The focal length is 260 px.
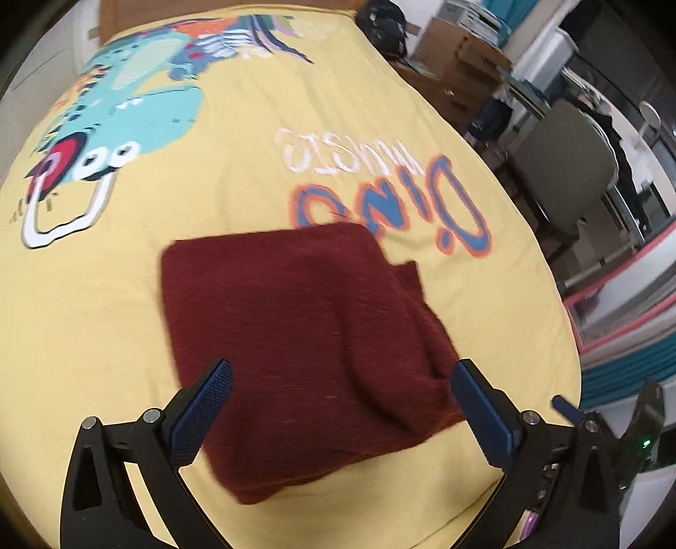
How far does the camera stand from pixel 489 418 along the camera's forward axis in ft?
0.231

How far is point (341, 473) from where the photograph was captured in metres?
0.213

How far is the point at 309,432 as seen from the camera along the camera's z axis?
0.522ft

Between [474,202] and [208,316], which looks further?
[474,202]

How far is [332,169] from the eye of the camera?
14.55 inches

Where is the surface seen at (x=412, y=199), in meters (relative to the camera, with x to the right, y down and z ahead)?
(0.111, -0.139, 0.390)

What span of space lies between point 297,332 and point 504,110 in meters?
1.818

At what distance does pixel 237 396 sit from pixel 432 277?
0.909ft

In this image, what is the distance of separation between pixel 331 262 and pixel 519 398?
0.352 meters

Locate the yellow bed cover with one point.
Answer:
[105, 304]

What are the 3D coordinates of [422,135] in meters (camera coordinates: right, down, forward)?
(0.189, -0.354, 0.518)

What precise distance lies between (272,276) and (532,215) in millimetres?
1260

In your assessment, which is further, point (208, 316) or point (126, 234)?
point (126, 234)

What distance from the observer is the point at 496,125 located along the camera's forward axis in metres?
1.216

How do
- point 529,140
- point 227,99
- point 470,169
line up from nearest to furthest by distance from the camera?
point 227,99 → point 470,169 → point 529,140

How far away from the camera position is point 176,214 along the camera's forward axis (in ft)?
0.898

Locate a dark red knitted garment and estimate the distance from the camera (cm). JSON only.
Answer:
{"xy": [304, 338], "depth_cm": 19.4}

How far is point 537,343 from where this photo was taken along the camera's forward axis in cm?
35.8

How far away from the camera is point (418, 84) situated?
1.164m
